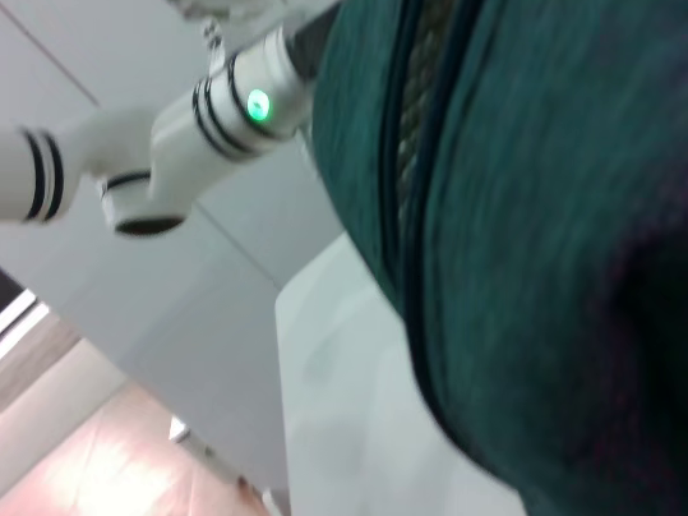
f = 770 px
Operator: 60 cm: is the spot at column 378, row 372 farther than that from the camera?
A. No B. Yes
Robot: A
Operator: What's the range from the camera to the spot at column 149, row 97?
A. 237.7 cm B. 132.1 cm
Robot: B
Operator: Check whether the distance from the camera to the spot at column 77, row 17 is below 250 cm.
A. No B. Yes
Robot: B
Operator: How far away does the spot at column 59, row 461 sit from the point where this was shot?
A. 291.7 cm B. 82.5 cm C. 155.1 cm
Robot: A
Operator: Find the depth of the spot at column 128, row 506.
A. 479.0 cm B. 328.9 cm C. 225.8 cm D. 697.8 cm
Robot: C
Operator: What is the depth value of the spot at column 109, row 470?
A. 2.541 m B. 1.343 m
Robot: A
